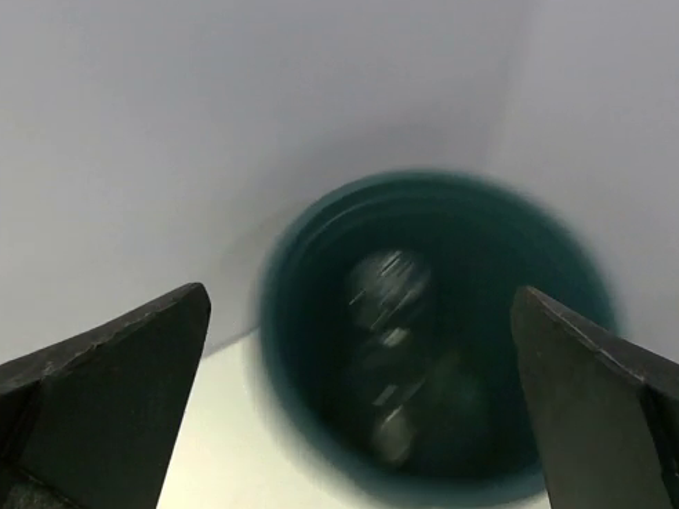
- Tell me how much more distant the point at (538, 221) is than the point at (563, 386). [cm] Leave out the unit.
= 26.2
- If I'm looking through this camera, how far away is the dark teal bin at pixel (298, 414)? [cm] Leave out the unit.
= 29.9
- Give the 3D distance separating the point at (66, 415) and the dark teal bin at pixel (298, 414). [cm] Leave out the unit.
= 21.9
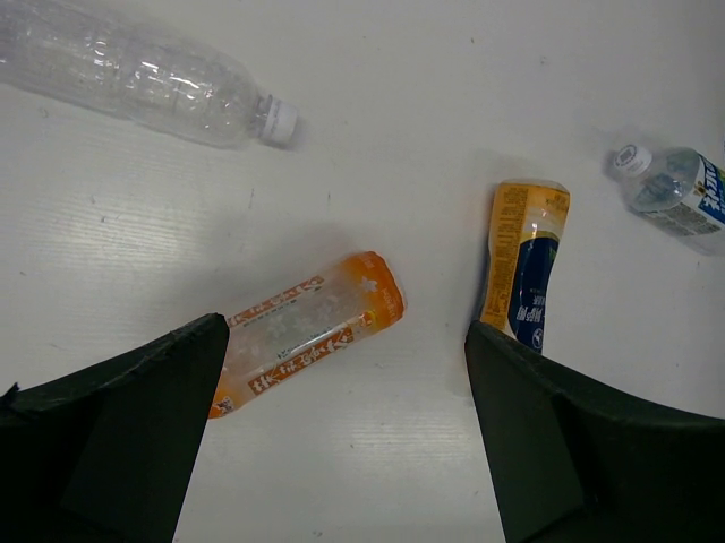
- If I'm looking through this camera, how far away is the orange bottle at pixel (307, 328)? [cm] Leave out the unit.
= 31.7
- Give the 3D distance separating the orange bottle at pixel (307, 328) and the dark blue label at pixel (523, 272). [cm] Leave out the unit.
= 19.0
